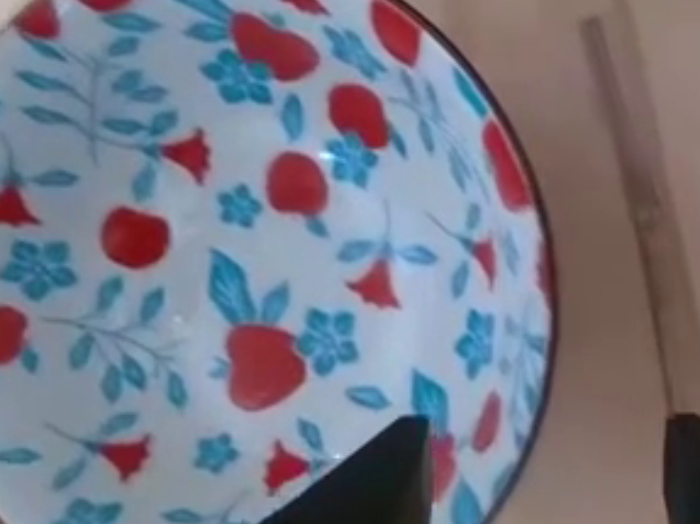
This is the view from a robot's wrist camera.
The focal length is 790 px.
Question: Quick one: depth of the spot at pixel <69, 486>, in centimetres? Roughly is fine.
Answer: The camera is 16 centimetres from the spot at pixel <69, 486>.

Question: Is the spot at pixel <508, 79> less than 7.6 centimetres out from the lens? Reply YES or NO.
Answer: NO

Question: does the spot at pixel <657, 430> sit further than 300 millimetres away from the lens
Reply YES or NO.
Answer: NO

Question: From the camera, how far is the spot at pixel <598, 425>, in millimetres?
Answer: About 162 millimetres from the camera.

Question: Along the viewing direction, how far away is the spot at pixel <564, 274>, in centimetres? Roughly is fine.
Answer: That's 16 centimetres.

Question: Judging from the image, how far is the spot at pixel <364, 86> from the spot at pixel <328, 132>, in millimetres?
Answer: 19 millimetres

